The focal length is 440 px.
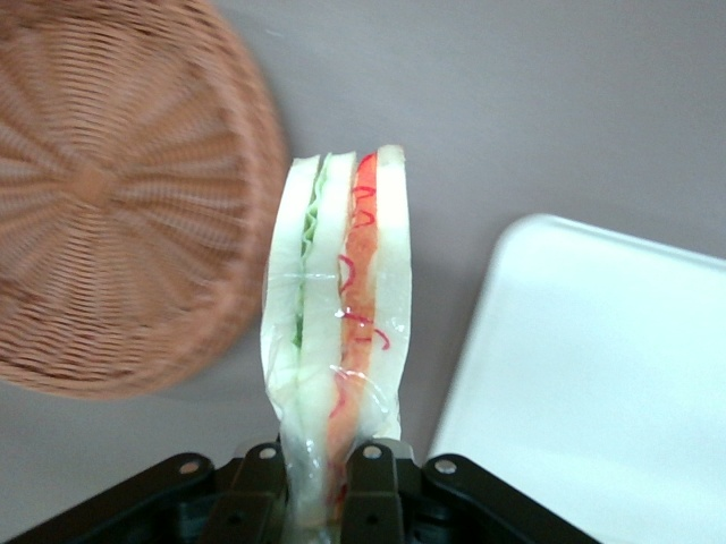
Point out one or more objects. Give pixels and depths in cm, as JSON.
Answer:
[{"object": "wrapped triangular white-bread sandwich", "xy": [338, 341], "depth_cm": 13.1}]

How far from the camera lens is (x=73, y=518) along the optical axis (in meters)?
0.09

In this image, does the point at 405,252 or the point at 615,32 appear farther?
the point at 615,32

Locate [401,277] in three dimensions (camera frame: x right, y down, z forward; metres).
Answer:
(0.011, 0.000, 0.141)

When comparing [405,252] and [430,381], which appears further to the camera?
[430,381]

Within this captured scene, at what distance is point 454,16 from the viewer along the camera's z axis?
11.52 inches

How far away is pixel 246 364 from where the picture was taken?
13.87 inches

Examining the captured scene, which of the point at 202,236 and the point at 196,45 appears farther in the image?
the point at 202,236

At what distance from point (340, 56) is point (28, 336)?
0.993 feet

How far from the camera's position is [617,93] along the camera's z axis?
0.977 feet

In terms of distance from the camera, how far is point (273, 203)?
268mm

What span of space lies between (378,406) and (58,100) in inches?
12.73

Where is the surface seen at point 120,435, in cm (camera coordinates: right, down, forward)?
(-20.9, 13.5, 37.2)

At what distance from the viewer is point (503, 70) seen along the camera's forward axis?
29.8 cm

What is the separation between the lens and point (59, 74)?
30.0 cm

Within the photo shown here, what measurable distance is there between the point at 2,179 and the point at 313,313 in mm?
318

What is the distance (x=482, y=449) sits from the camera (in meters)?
0.36

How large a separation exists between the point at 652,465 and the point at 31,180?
52.6 cm
